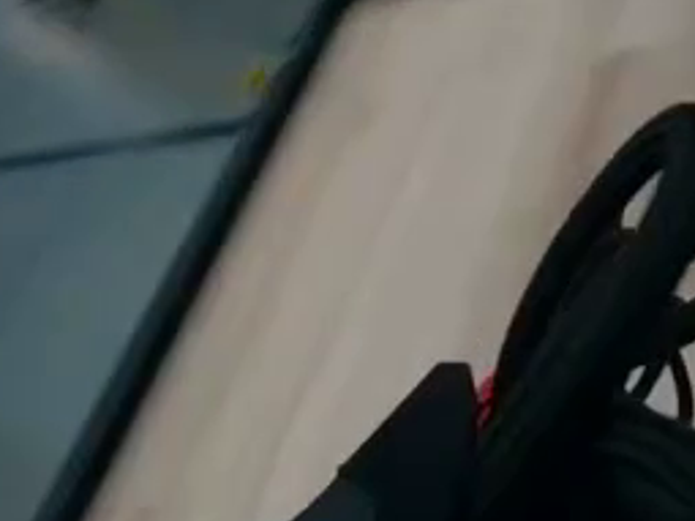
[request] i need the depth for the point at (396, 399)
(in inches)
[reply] 17.0 in.
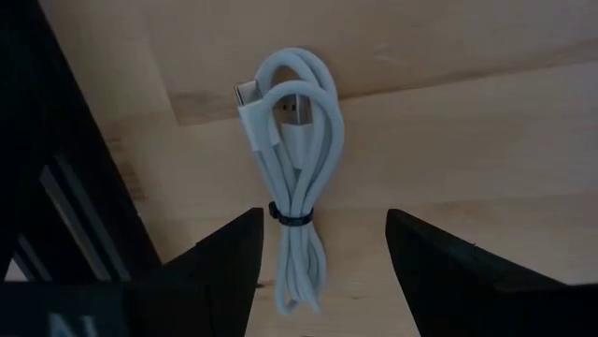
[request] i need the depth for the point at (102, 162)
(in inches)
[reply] 5.7 in.
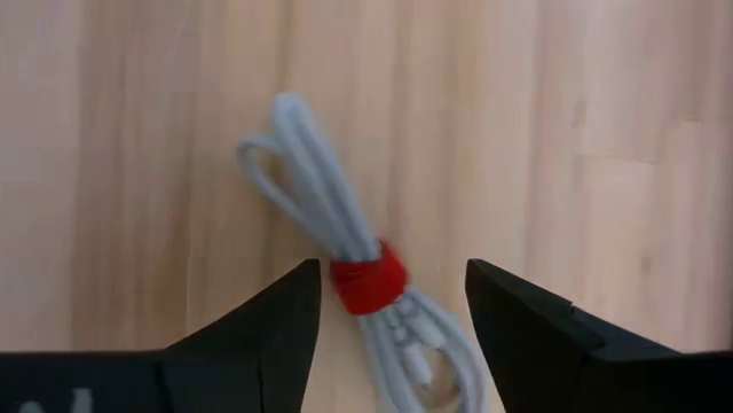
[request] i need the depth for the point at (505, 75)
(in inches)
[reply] 5.5 in.
